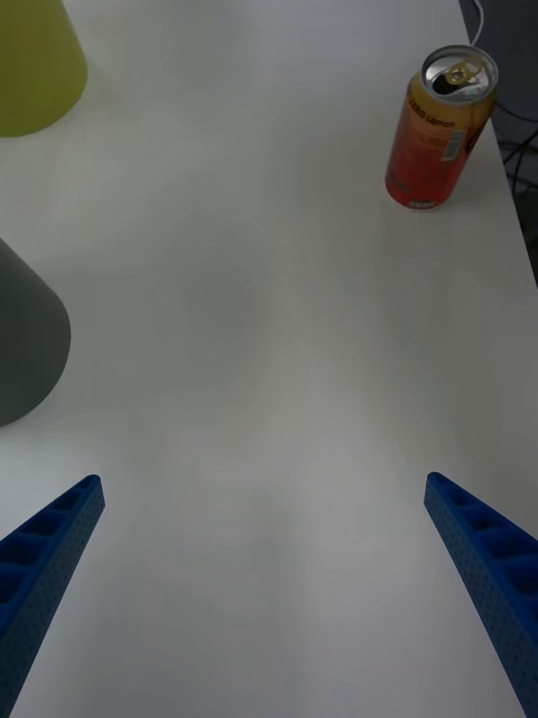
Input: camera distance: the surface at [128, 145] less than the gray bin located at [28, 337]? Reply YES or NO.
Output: NO
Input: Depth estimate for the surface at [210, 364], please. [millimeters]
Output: 390mm.
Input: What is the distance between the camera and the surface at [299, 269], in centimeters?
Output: That's 40.5cm.
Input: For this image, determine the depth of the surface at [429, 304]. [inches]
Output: 15.1in, roughly.
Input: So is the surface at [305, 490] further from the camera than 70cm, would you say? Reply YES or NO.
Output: NO
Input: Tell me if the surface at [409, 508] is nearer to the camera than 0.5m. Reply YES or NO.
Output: YES
